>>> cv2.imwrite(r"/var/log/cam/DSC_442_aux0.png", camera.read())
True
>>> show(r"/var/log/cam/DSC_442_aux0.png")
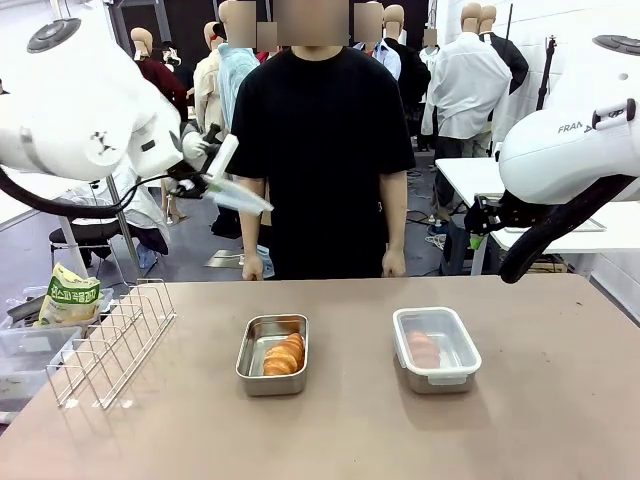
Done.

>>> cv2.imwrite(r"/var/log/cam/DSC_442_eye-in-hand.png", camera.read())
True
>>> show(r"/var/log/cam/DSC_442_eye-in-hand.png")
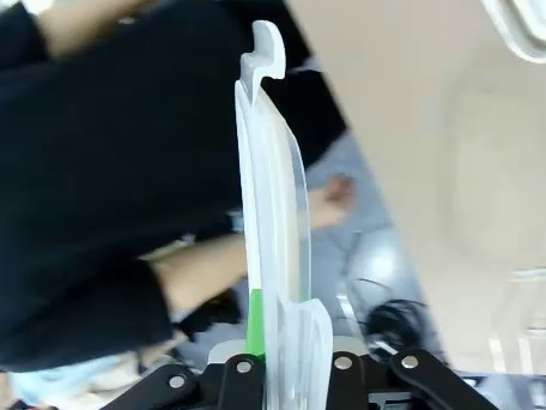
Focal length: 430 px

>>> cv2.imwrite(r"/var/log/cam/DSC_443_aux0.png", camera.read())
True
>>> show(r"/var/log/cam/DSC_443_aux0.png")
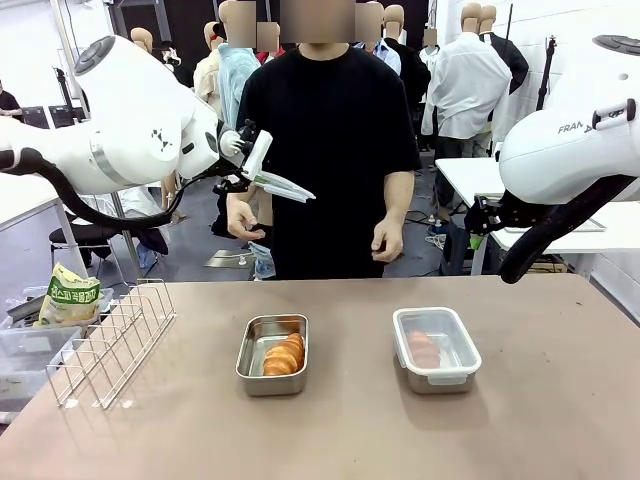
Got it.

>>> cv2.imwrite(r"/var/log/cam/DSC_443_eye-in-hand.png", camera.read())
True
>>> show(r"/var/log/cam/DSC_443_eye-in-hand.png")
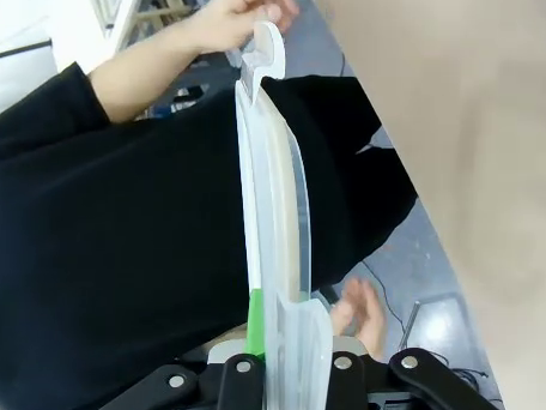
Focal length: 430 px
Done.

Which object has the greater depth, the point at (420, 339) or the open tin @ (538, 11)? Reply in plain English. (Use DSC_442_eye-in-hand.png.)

Looks like the point at (420, 339).

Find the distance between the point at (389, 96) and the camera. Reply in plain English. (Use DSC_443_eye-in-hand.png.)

Close to 0.476 meters.

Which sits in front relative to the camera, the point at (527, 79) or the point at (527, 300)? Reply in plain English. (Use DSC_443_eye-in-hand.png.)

The point at (527, 79) is in front.

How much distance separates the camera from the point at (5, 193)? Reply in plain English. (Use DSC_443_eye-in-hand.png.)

Its depth is about 0.438 meters.

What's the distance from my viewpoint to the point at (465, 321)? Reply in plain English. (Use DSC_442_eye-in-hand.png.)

The depth is 0.530 meters.

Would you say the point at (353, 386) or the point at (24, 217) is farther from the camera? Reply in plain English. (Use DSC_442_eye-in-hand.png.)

Farther: the point at (24, 217)

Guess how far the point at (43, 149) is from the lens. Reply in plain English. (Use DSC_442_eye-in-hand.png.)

I'd estimate 0.449 meters.

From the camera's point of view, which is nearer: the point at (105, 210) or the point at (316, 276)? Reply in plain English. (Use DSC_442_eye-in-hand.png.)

The point at (105, 210) sits closer.

